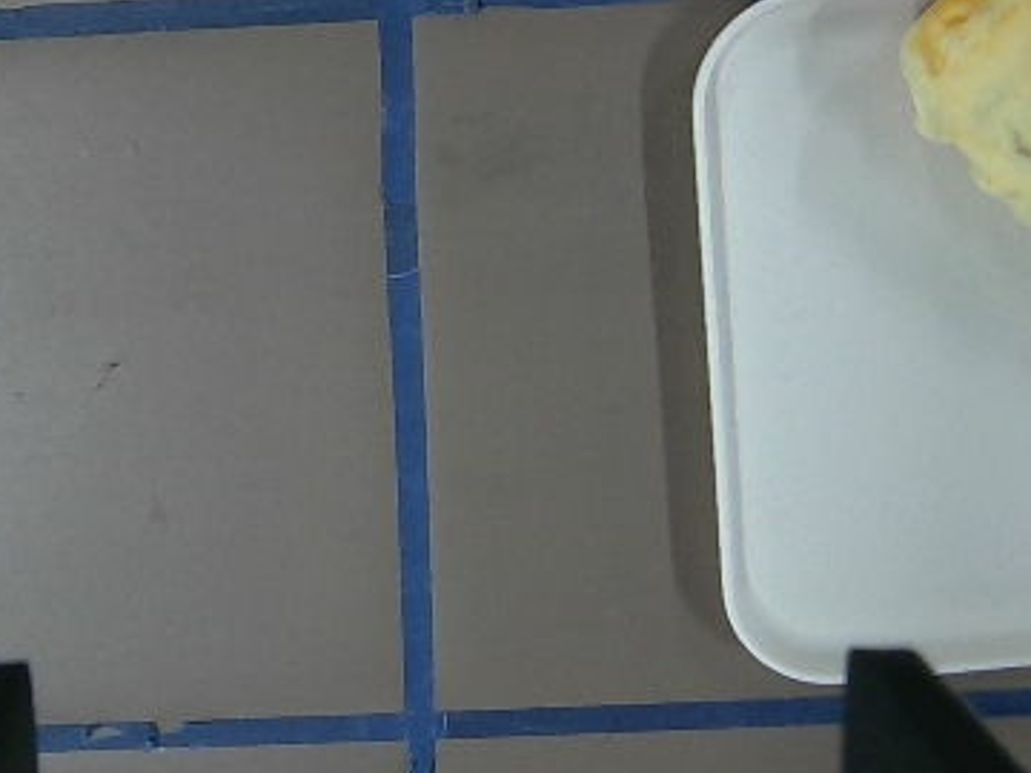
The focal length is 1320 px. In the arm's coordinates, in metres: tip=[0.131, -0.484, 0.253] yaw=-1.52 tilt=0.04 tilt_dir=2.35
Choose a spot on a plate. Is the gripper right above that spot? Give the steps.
Plate: at (978, 459)
Going straight down, the gripper lands at: (400, 288)
Error right in the image ≈ 0.182 m
Error up in the image ≈ -0.058 m
Image right, in the arm's axes = (cos(yaw), sin(yaw)) = (cos(-1.52), sin(-1.52)) = (0.051, -0.999)
Image up, in the arm's axes = (-sin(yaw), cos(yaw)) = (0.999, 0.051)
Move = error right × image right + error up × image up = 0.182 × (0.051, -0.999) + (-0.058) × (0.999, 0.051) = (-0.049, -0.185) m
Goal = tip + move = (0.131, -0.484) + (-0.049, -0.185) = (0.082, -0.669) m
Length of the move = √((-0.049)² + (-0.185)²) = 0.191 m
Lined up (within 0.02 m)? 0.191 ≥ 0.02, so no
